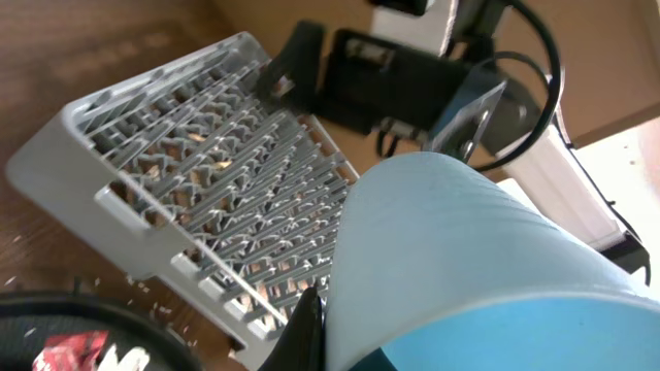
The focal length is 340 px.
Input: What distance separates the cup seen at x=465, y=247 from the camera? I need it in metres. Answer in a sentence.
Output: The estimated depth of the cup seen at x=465, y=247 from the camera is 0.066 metres.
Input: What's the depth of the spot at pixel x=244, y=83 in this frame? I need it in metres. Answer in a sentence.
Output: The distance from the camera to the spot at pixel x=244, y=83 is 0.710 metres.
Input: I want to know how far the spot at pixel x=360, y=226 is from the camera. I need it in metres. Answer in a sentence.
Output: From the viewpoint of this photo, the spot at pixel x=360, y=226 is 0.096 metres away.
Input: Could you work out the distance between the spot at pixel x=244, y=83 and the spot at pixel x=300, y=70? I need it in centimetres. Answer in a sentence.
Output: The vector from the spot at pixel x=244, y=83 to the spot at pixel x=300, y=70 has a length of 53.9 centimetres.
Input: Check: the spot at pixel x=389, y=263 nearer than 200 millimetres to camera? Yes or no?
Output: Yes.
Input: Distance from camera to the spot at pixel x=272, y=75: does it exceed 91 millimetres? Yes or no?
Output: Yes.
